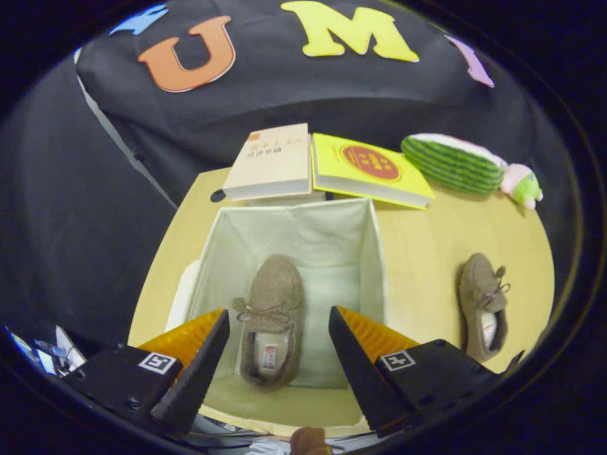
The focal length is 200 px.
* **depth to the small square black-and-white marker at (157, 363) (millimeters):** 49
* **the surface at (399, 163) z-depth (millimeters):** 429
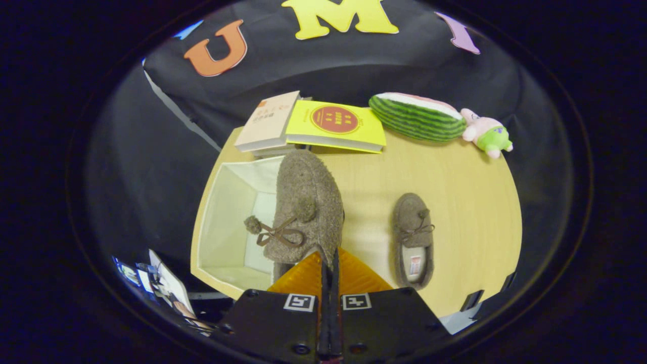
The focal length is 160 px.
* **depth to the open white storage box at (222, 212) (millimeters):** 308
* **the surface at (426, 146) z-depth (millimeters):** 422
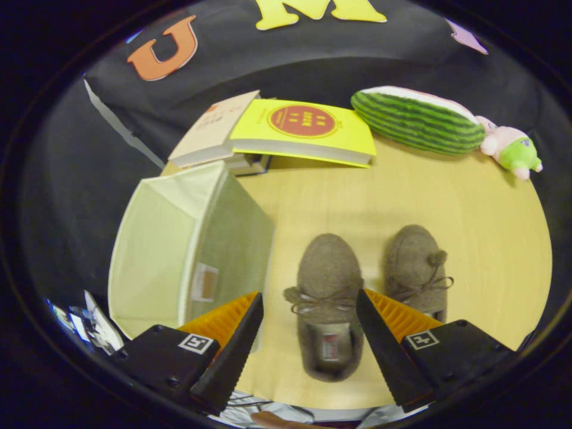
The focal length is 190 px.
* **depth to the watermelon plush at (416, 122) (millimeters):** 245
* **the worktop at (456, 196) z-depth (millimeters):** 253
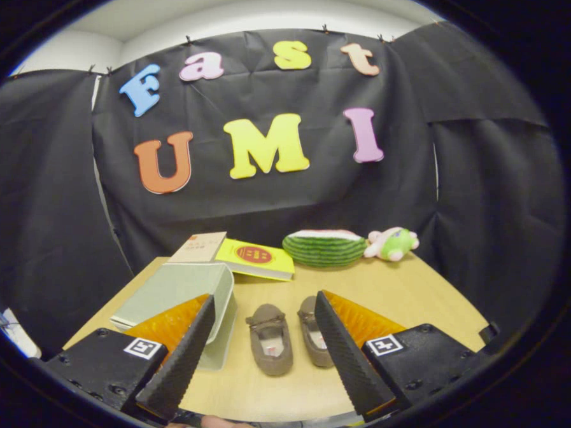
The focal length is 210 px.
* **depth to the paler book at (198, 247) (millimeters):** 720
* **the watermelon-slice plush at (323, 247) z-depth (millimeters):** 663
